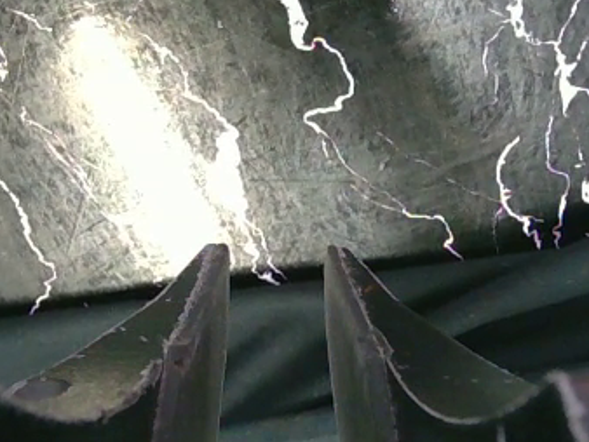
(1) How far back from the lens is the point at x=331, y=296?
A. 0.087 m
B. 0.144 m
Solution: B
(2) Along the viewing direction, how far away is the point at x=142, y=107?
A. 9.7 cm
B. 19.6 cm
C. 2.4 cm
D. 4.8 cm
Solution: B
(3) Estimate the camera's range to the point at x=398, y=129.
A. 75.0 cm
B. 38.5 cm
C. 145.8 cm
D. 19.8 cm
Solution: D
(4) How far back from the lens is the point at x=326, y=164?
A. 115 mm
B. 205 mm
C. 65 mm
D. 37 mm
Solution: B
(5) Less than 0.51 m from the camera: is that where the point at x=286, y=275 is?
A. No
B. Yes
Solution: B
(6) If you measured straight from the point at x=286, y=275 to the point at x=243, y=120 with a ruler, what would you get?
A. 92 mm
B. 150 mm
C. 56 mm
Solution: C
